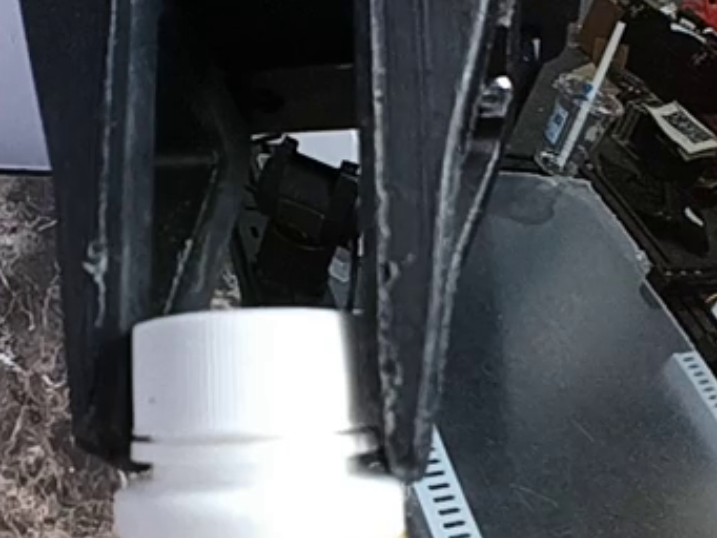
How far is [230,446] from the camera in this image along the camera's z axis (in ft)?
0.225

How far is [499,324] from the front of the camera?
0.685m

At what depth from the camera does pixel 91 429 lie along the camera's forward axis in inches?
3.06

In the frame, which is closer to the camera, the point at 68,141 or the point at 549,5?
the point at 68,141

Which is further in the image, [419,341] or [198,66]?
[198,66]

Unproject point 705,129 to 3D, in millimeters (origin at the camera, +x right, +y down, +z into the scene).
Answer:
(1623, -613, 3050)

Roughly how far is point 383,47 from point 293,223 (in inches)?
18.33

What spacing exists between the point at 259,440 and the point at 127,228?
0.031 metres

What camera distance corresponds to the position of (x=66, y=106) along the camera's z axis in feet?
0.269

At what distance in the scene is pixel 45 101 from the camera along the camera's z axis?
8.3 centimetres

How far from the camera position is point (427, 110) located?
7.8 centimetres

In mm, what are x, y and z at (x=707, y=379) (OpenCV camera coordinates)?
(386, 124, 729)

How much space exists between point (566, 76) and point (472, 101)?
2.984 feet

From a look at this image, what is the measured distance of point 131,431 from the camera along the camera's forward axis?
0.080 metres

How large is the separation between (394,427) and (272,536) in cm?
1.7

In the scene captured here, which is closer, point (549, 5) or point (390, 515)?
point (390, 515)

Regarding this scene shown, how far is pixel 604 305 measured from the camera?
76.9 centimetres

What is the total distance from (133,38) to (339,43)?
0.159 ft

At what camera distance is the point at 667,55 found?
3.255 meters

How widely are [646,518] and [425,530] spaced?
21.2 cm

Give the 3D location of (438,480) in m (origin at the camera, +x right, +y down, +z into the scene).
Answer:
(0.062, 0.158, 0.527)
